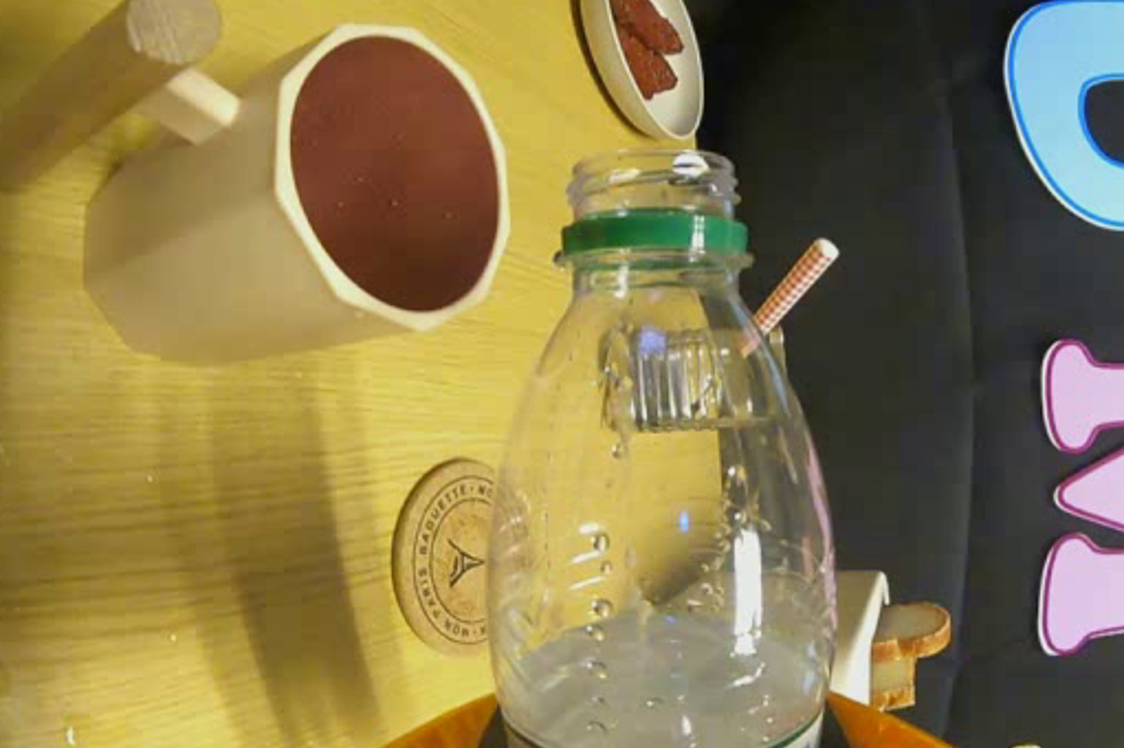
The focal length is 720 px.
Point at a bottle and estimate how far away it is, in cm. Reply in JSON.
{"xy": [658, 562], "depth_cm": 10.3}
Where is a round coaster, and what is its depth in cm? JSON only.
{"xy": [443, 518], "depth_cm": 27.7}
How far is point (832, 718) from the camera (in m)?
0.127
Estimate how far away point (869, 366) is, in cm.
64.7
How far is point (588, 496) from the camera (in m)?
0.104
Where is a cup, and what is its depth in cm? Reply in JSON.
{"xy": [295, 232], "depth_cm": 12.4}
